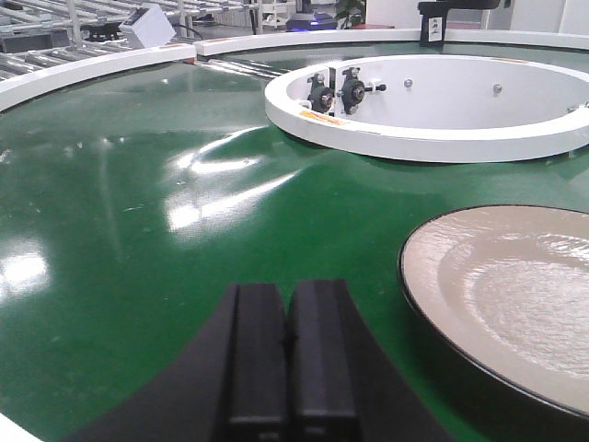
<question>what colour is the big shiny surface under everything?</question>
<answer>It's dark green.</answer>
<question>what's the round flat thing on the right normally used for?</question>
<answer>It looks like a plate, which is normally used for serving or holding food.</answer>
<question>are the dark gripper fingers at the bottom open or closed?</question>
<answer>Closed, or nearly so.</answer>
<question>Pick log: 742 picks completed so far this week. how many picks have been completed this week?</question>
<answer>742 picks have been completed this week.</answer>
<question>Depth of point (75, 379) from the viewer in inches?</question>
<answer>11.2 inches</answer>
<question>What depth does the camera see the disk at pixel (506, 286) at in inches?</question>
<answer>13.1 inches</answer>
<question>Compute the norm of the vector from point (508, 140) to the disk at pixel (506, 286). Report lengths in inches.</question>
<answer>11.5 inches</answer>
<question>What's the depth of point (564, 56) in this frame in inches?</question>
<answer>49.0 inches</answer>
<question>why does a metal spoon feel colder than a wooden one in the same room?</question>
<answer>Metal conducts heat away from your hand faster than wood does.</answer>
